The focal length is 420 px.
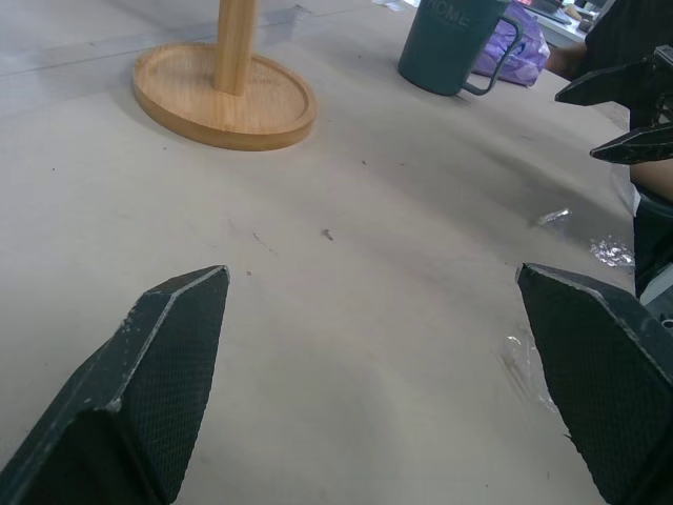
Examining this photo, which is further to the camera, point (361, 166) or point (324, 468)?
point (361, 166)

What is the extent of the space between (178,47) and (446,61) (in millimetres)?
226

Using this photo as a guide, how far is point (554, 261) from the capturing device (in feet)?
0.833

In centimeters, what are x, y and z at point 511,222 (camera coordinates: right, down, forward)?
(11.4, -2.0, 27.1)

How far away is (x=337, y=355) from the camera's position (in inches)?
6.38

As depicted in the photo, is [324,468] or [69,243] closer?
[324,468]

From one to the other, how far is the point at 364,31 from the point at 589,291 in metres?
0.468

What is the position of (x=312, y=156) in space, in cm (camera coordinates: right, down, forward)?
(-1.5, -6.1, 26.0)

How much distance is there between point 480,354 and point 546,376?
100mm

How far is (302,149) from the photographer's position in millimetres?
262

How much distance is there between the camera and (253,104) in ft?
0.863

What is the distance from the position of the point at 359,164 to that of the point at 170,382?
218 mm

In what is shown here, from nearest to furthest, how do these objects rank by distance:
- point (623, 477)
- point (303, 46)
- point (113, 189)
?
point (623, 477), point (113, 189), point (303, 46)

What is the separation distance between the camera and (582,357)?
0.075 m

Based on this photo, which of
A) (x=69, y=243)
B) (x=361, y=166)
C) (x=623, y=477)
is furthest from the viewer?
(x=361, y=166)

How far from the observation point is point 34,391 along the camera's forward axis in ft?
0.401

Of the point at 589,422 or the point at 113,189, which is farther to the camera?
the point at 113,189

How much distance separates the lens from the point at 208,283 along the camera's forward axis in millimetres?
89

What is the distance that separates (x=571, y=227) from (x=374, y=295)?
0.180 metres

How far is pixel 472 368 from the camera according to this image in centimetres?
17.8

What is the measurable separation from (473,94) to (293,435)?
1.313 ft

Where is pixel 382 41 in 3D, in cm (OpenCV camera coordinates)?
(5.0, -23.5, 45.7)

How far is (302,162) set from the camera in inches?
9.91
